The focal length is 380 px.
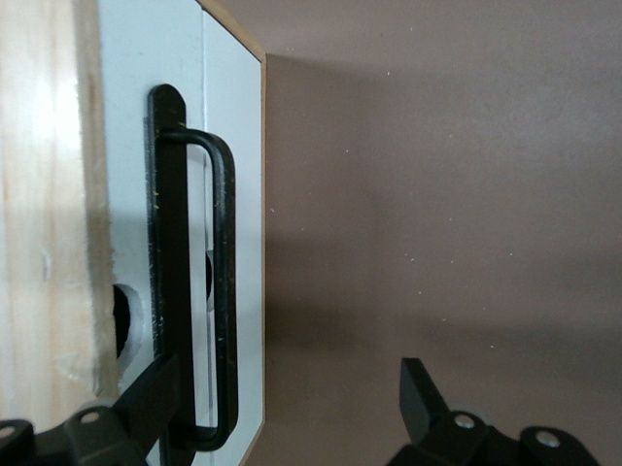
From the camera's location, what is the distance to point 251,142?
299mm

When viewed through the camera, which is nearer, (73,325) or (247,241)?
(73,325)

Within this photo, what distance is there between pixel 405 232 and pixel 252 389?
7.52 inches

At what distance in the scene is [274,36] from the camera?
1.051ft

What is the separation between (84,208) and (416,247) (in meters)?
0.251

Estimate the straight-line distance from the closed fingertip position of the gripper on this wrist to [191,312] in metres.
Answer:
0.069

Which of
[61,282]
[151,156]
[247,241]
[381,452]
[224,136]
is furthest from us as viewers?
[381,452]

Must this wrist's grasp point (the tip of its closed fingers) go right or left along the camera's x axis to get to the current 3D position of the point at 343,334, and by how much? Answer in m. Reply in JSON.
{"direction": "right", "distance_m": 0.037}

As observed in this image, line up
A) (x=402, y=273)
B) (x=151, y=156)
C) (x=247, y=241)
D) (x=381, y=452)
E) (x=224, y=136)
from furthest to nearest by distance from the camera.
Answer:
(x=381, y=452) → (x=402, y=273) → (x=247, y=241) → (x=224, y=136) → (x=151, y=156)

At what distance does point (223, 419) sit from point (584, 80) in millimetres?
337

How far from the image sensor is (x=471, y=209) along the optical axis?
306 mm

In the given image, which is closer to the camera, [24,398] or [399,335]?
[24,398]

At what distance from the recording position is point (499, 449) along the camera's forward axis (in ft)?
0.329

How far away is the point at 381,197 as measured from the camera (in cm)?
32.0

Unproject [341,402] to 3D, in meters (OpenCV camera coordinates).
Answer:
(0.026, 0.155, 0.351)

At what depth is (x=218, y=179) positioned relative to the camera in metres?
0.174

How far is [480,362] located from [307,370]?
15.3 centimetres

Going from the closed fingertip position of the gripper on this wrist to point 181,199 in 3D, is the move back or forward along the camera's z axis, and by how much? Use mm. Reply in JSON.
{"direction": "forward", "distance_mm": 25}

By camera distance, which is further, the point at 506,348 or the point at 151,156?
the point at 506,348

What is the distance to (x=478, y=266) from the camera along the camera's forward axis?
0.311m

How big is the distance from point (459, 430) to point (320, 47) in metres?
0.302

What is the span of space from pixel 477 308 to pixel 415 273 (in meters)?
0.059

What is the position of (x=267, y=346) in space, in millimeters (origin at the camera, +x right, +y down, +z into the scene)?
(-44, 104, 359)

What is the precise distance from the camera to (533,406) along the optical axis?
316mm

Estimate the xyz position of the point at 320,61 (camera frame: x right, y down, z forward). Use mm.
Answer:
(5, -148, 316)

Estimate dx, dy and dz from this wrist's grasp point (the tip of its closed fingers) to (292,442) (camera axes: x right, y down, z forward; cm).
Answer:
(-1.1, 13.9, 20.2)

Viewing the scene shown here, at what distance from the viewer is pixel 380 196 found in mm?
320
